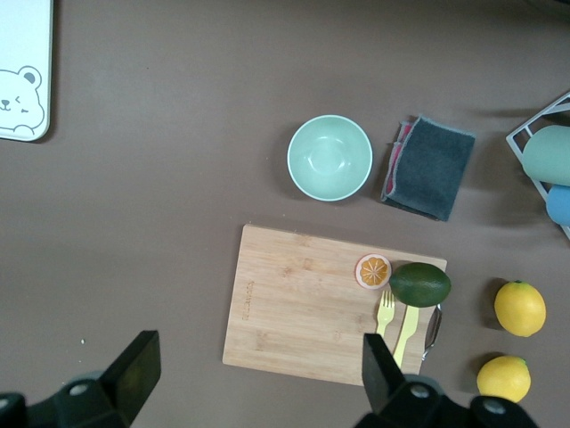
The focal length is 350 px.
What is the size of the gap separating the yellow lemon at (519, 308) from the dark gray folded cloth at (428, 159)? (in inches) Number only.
6
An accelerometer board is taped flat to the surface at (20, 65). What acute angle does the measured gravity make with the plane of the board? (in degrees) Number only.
90
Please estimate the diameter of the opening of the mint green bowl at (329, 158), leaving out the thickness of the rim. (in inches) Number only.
4
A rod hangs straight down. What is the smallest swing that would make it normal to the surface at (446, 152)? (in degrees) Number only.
6
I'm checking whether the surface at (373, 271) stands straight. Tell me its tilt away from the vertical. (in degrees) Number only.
89
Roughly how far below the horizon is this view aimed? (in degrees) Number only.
82
